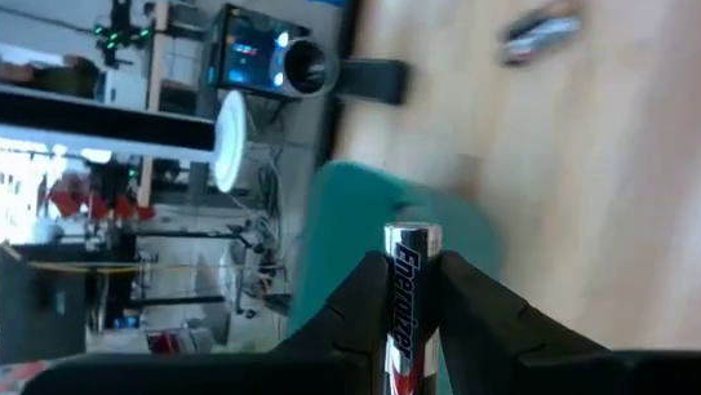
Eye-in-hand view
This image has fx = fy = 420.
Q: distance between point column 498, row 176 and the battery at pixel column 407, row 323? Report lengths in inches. Around 8.2 in, point to point.
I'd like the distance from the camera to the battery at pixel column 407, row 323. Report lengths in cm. Looks like 9.5 cm.
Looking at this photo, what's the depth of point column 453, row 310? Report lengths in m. Its depth is about 0.080 m.
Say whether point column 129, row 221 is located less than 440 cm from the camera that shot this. yes
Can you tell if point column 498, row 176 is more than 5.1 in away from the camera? yes
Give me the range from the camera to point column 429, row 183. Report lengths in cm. The depth is 33.8 cm.
